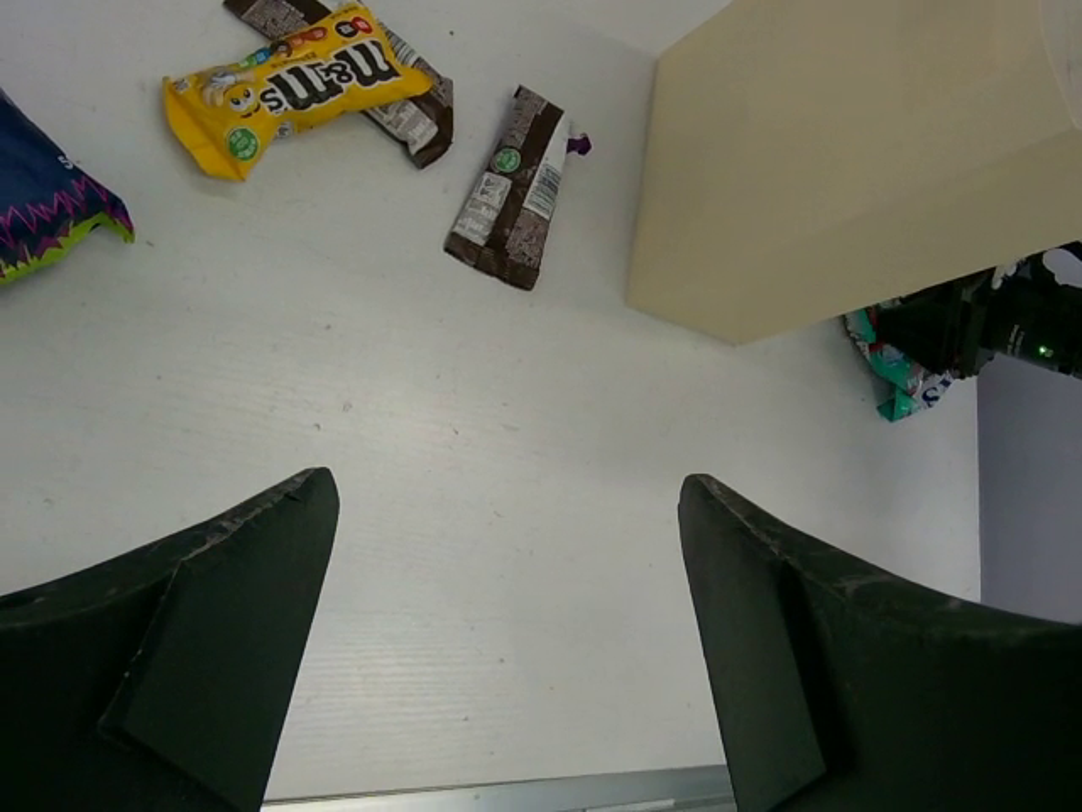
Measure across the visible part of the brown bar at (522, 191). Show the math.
Physical size ≈ 11.6 cm
Edges: (485, 271), (562, 109)
Size in pixels = √((562 − 485)² + (271 − 109)²) = 179 px
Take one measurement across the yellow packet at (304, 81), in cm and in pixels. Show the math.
Physical size ≈ 12.6 cm
Edges: (178, 141), (388, 42)
Size in pixels = √((388 − 178)² + (141 − 42)²) = 232 px
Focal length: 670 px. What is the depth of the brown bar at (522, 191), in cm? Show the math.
Distance = focal length × physical size / size in pixels = 670 × 11.6 / 179 = 43.4 cm
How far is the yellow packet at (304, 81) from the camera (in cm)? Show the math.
Distance = focal length × physical size / size in pixels = 670 × 12.6 / 232 = 36.4 cm
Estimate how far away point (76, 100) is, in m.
0.319
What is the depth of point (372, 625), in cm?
36.2
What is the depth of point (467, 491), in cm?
39.7
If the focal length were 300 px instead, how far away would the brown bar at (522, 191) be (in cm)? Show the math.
Distance = focal length × physical size / size in pixels = 300 × 11.6 / 179 = 19.4 cm
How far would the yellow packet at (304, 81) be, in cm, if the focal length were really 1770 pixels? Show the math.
Distance = focal length × physical size / size in pixels = 1770 × 12.6 / 232 = 96.1 cm
